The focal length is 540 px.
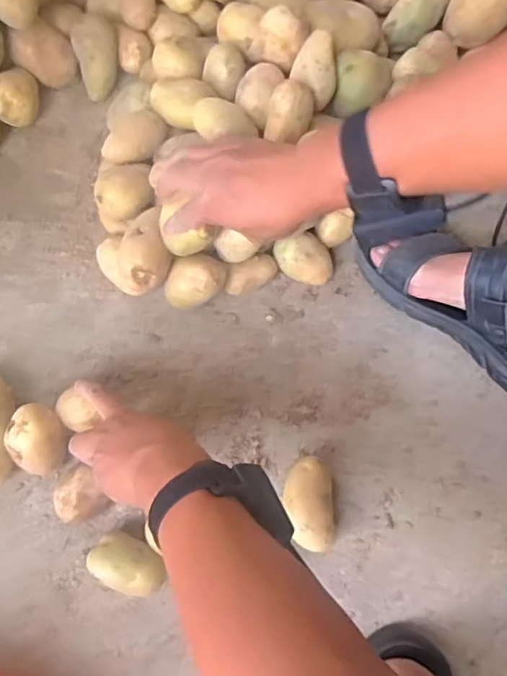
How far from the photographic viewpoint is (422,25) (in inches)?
27.30

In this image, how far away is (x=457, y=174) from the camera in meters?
0.347

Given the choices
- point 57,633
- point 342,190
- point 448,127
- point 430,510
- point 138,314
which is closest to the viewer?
point 448,127

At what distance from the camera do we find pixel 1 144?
675 millimetres

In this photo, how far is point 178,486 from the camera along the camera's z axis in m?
0.367

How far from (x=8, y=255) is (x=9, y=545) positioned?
32.5 centimetres

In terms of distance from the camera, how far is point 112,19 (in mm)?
689

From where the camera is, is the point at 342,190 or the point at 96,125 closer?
the point at 342,190

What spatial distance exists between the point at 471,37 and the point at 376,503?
56.5 centimetres

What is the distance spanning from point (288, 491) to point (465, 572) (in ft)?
0.644

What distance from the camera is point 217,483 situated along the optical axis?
368 millimetres

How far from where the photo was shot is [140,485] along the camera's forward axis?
0.402 m

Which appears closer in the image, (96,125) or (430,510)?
(430,510)

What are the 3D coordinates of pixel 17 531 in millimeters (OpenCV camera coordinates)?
(-241, 198, 538)

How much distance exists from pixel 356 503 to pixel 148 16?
622 mm

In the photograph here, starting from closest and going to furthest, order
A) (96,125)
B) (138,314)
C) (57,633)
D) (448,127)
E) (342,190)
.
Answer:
(448,127)
(342,190)
(57,633)
(138,314)
(96,125)

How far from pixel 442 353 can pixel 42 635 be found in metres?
0.505

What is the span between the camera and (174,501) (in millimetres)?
363

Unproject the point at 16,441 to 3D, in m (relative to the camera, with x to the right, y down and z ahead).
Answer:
(-0.226, 0.099, 0.504)

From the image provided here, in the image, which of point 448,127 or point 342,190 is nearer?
point 448,127

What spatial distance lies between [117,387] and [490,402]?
40.6 centimetres

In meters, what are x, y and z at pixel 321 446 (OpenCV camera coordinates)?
(0.071, 0.115, 0.573)

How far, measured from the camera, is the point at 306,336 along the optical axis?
611 millimetres
